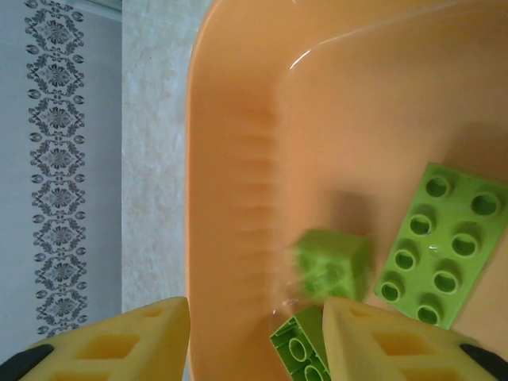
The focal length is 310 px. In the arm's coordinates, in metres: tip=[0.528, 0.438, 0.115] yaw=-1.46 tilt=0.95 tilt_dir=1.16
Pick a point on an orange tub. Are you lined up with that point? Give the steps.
Orange tub: pixel (323, 102)
Spot straight below the gripper: (378, 269)
Offset right in the image ≈ -0.044 m
Offset up in the image ≈ 0.085 m
Image right, in the arm's axes = (cos(yaw), sin(yaw)) = (cos(-1.46), sin(-1.46)) = (0.111, -0.994)
Image up, in the arm's axes = (-sin(yaw), cos(yaw)) = (0.994, 0.111)
Move = offset right × image right + offset up × image up = -0.044 × (0.111, -0.994) + 0.085 × (0.994, 0.111) = (0.080, 0.053) m
Goal = tip + move = (0.528, 0.438) + (0.080, 0.053) = (0.608, 0.491) m
Length of the move = √(0.080² + 0.053²) = 0.096 m
Lined up (within 0.02 m)? 0.096 ≥ 0.02, so no
